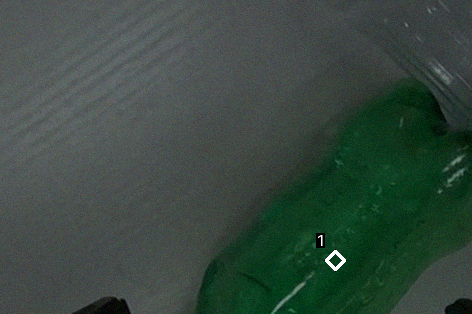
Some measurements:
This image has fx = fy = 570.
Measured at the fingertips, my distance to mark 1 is 5.3 cm.
